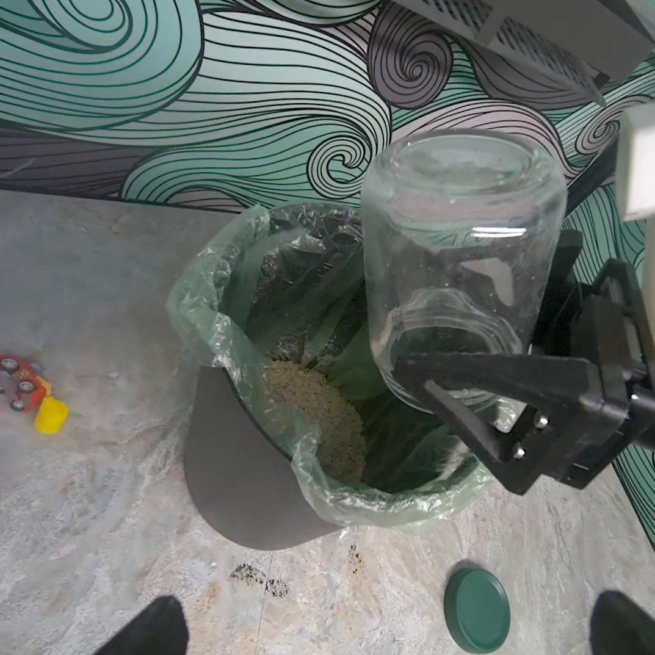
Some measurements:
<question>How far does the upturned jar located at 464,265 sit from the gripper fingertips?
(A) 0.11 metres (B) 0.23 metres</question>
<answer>(A) 0.11 metres</answer>
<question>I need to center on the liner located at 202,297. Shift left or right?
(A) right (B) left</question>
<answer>(B) left</answer>
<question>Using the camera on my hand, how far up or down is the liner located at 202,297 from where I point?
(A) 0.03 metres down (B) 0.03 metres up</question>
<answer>(B) 0.03 metres up</answer>
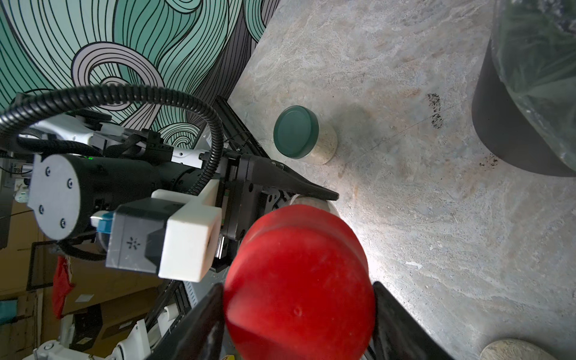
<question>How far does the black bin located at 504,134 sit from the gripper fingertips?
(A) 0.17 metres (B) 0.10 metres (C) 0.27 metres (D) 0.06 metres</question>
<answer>(C) 0.27 metres</answer>
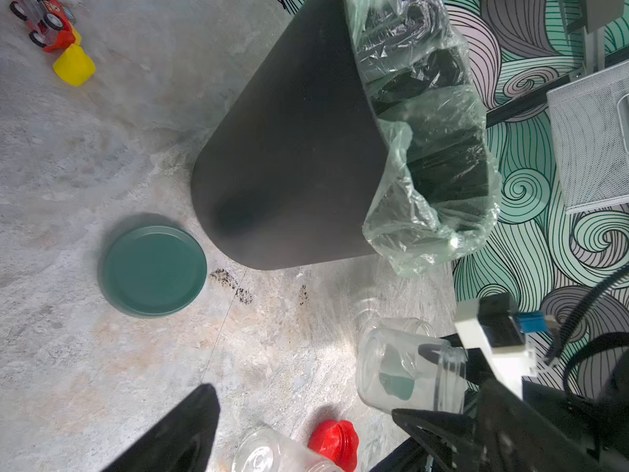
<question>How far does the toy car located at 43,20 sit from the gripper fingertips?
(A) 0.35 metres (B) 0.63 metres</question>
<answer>(A) 0.35 metres</answer>
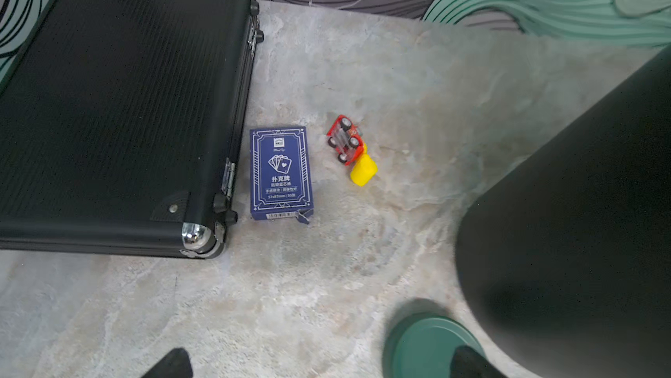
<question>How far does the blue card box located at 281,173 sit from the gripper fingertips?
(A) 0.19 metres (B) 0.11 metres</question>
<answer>(A) 0.19 metres</answer>
